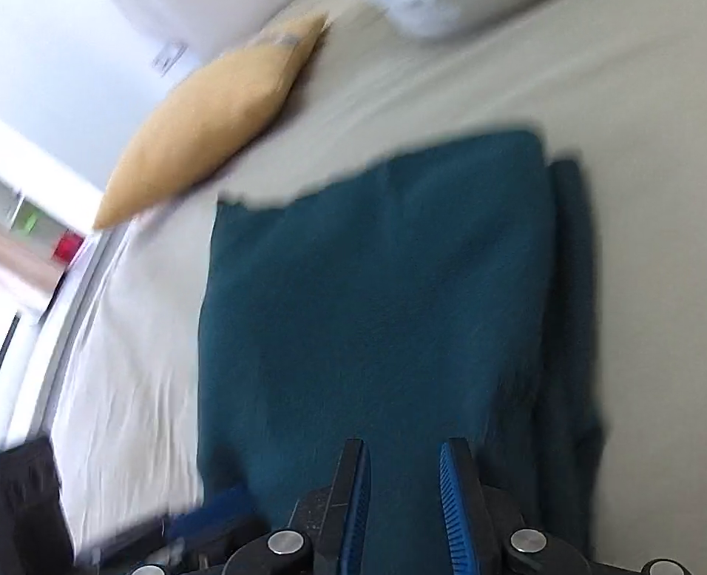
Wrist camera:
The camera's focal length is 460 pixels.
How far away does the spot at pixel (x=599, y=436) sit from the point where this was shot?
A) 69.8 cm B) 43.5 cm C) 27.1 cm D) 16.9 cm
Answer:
D
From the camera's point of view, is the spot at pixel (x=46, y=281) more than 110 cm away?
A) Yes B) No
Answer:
A
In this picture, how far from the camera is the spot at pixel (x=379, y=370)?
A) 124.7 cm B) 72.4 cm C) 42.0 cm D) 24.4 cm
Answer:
D
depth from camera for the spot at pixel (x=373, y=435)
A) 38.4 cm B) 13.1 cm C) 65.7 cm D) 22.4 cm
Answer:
D
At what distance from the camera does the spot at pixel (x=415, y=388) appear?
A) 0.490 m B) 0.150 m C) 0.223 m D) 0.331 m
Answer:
C
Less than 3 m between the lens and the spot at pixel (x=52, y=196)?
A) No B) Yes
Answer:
B
